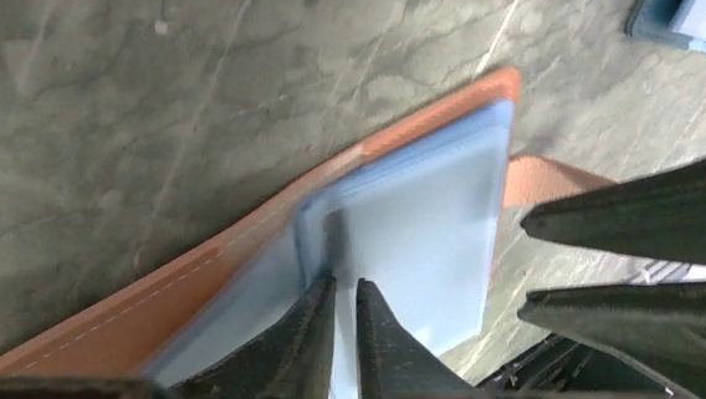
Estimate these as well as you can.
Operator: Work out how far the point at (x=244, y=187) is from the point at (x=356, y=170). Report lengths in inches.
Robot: A straight line from the point at (x=244, y=187) to the point at (x=356, y=170) would be 1.2 inches long.
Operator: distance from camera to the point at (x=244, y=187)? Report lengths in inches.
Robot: The camera sees the point at (x=244, y=187) at a depth of 4.6 inches.
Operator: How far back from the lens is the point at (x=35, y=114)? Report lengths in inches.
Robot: The point at (x=35, y=114) appears at a camera distance of 3.3 inches.
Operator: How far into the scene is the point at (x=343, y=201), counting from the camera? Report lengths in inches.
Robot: In this image, the depth of the point at (x=343, y=201) is roughly 5.4 inches.
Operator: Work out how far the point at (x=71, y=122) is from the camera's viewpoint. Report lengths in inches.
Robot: The point at (x=71, y=122) has a depth from the camera of 3.5 inches.
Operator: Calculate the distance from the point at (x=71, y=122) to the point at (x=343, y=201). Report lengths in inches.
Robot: distance from the point at (x=71, y=122) to the point at (x=343, y=201) is roughly 2.6 inches
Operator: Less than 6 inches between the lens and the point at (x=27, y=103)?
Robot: Yes
